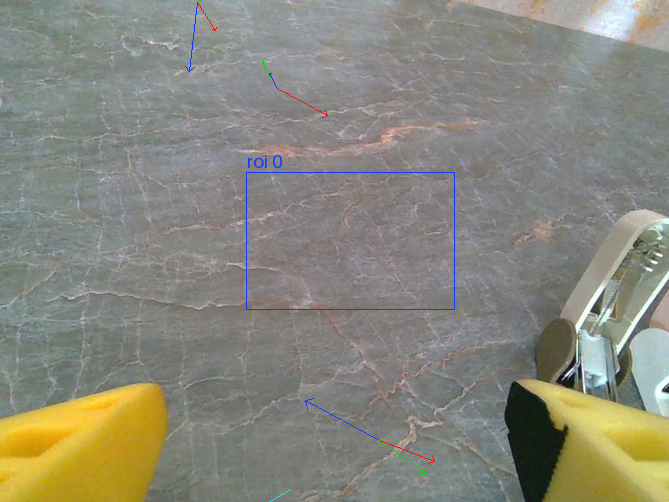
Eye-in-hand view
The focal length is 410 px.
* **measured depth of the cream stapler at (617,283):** 0.171 metres
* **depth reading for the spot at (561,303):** 0.216 metres
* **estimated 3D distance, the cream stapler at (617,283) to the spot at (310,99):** 0.208 metres
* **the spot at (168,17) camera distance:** 0.307 metres
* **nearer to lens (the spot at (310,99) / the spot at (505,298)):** the spot at (505,298)
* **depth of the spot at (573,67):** 0.413 metres
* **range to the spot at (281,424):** 0.151 metres
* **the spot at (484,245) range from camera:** 0.230 metres
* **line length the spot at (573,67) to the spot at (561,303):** 0.317 metres
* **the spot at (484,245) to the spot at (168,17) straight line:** 0.281 metres
